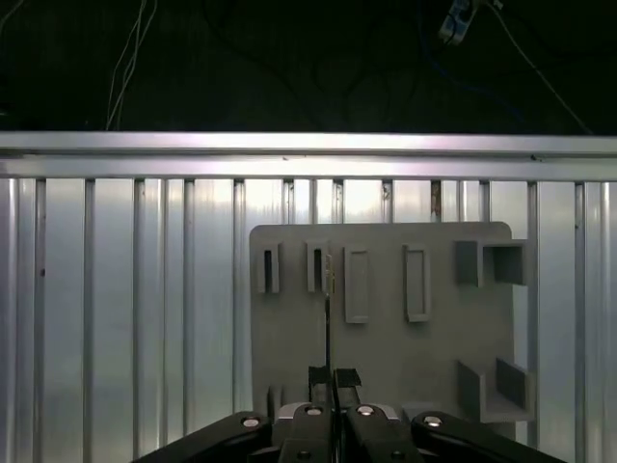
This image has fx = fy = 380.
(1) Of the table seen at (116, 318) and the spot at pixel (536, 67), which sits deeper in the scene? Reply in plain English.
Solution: Of the two, the table seen at (116, 318) and the spot at pixel (536, 67), the farther is the spot at pixel (536, 67).
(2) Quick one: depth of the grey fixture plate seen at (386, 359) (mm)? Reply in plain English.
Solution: The depth of the grey fixture plate seen at (386, 359) is 298 mm.
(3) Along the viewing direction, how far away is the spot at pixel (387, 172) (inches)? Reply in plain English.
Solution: In camera coordinates, the spot at pixel (387, 172) has a depth of 12.1 in.
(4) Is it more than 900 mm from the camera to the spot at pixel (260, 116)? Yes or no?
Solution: yes
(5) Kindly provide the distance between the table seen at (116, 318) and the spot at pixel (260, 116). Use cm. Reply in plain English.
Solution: Between the table seen at (116, 318) and the spot at pixel (260, 116), the distance is 93.7 cm.
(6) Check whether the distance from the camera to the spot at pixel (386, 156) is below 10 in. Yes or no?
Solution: no
